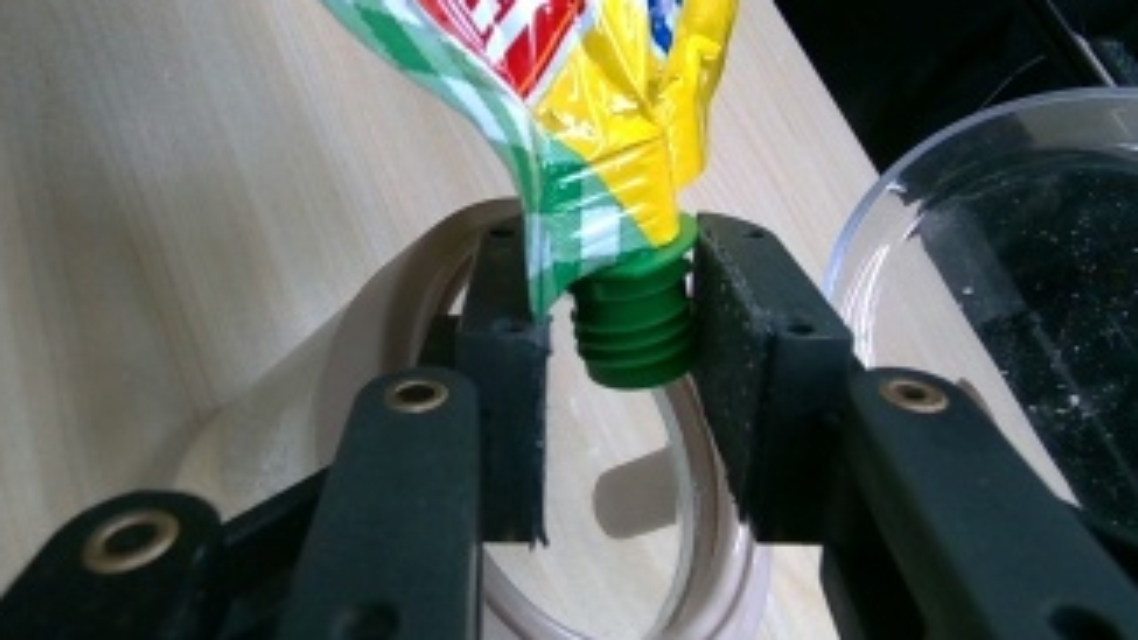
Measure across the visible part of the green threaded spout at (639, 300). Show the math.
Physical span ≈ 1.4 cm
Edges: (576, 300), (688, 300)
Span in pixels = 688 - 576 = 112 px
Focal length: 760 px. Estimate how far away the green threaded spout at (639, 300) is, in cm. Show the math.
Distance from the camera = focal length · physical span / span in pixels = 760 · 1.4 / 112 = 9.5 cm
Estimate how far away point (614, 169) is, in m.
0.080
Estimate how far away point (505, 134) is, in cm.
7.2
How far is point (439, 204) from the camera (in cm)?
25.3
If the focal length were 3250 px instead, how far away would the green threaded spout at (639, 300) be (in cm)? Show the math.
Distance from the camera = focal length · physical span / span in pixels = 3250 · 1.4 / 112 = 40.6 cm
